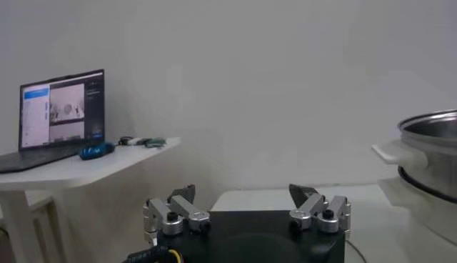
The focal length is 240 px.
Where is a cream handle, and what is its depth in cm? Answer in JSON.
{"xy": [397, 154], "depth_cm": 31.5}
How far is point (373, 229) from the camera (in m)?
0.469
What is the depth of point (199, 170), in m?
0.821
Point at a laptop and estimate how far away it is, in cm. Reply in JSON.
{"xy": [62, 101], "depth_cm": 77.5}
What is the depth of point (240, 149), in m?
0.768
